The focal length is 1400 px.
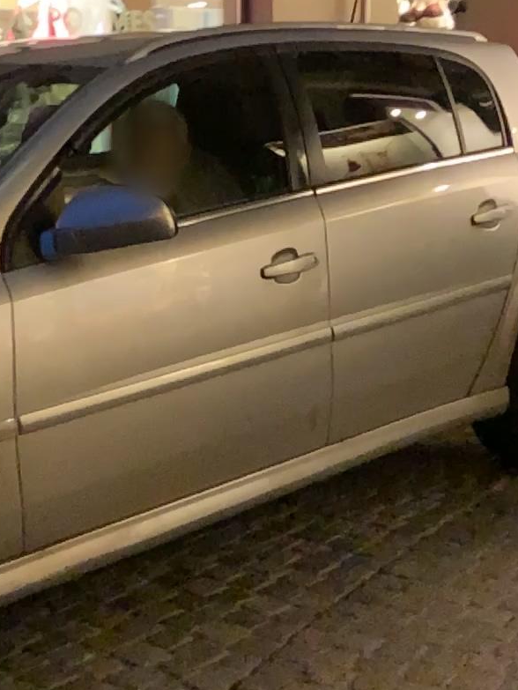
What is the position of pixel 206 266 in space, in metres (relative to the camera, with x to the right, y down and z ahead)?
(-0.12, -0.18, 3.34)

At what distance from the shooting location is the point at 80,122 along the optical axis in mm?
3177

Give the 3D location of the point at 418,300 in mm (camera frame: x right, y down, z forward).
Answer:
(444, -129, 4015)

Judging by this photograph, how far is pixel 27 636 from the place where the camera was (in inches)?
129

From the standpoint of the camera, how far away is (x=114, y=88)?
3288 mm

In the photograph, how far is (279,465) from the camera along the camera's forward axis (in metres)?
3.68

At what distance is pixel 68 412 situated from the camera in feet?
10.0

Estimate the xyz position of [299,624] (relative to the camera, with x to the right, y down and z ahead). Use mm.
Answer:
(89, 649, 3398)

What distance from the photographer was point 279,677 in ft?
10.2

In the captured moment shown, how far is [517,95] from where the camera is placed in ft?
16.2

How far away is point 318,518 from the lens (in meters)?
4.15

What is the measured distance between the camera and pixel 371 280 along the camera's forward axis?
388 centimetres
